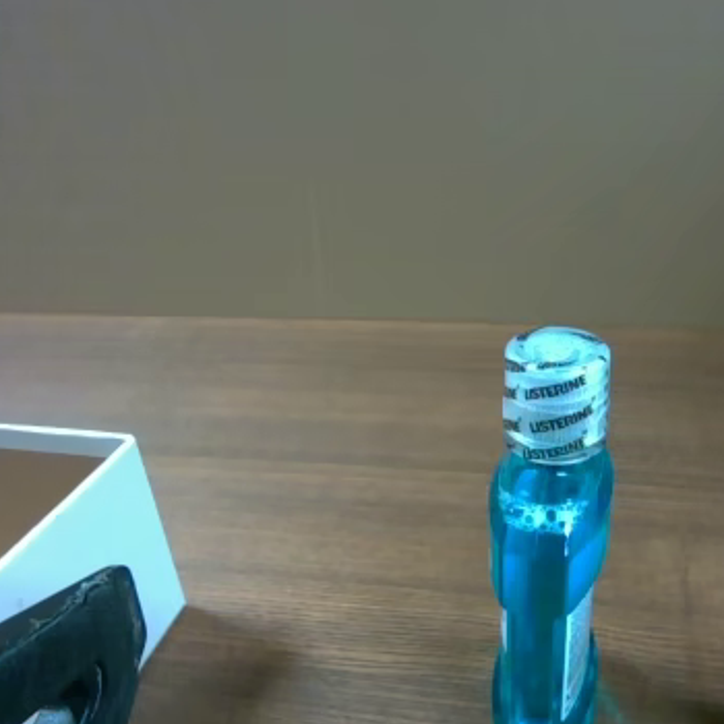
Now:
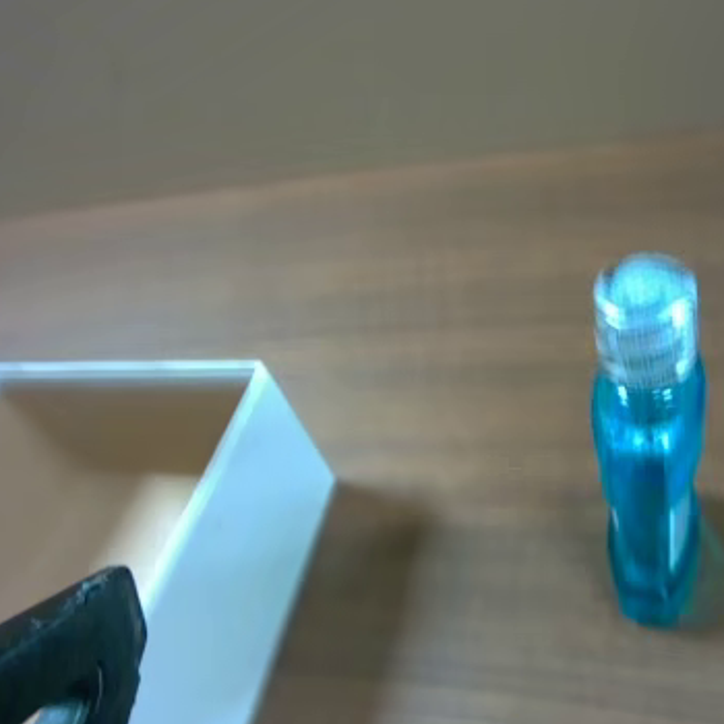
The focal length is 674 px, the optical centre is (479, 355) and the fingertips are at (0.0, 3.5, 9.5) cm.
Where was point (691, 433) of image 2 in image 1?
[595, 525]
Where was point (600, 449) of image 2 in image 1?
[496, 530]
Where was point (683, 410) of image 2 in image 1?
[587, 496]
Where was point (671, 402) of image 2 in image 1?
[575, 479]
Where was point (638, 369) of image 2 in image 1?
[545, 432]
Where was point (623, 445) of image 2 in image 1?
[521, 522]
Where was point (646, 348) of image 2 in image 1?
[555, 408]
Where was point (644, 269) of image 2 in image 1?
[558, 334]
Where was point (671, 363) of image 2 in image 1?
[579, 433]
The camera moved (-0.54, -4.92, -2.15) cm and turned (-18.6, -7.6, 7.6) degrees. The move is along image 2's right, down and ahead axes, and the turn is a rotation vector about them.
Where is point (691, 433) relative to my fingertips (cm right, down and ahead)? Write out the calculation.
In image 1: (595, 525)
Lens distortion: small
Without the rotation = (595, 525) rotated by (18.6, 7.6, -7.6) degrees = (694, 282)
Shift in y = 282 − 433 = -151 px
Pixels from centre = 282 − 355 = -73 px
Depth = (focal length × move down − pixels from centre × move ahead) / shift = (674 × (-4.92) − (-73) × (-2.15)) / (-151) = (-3316.08 − 156.95) / (-151) = -3473.03 / (-151) = 23.0 cm
Right of the camera = (x − centre x) × depth / focal length = (691 − 479) × 23.0 / 674 = 7.2 cm
Down from the camera = (y − centre y) × depth / focal length = (433 − 355) × 23.0 / 674 = 2.7 cm
From the fingertips = (right, down, depth) − fingertips = (7.2, 2.7, 23.0) − (0.0, 3.5, 9.5) = (7.2, -0.8, 13.5) cm
Would the fingertips close on that exact spot? no
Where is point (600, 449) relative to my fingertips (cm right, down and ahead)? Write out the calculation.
In image 1: (496, 530)
Lens distortion: small
Without the rotation = (496, 530) rotated by (18.6, 7.6, -7.6) degrees = (593, 299)
Shift in y = 299 − 449 = -150 px
Pixels from centre = 299 − 355 = -56 px
Depth = (focal length × move down − pixels from centre × move ahead) / shift = (674 × (-4.92) − (-56) × (-2.15)) / (-150) = (-3316.08 − 120.4) / (-150) = -3436.48 / (-150) = 22.9 cm
Right of the camera = (x − centre x) × depth / focal length = (600 − 479) × 22.9 / 674 = 4.1 cm
Down from the camera = (y − centre y) × depth / focal length = (449 − 355) × 22.9 / 674 = 3.2 cm
From the fingertips = (right, down, depth) − fingertips = (4.1, 3.2, 22.9) − (0.0, 3.5, 9.5) = (4.1, -0.3, 13.4) cm
Would the fingertips close on that exact spot? no
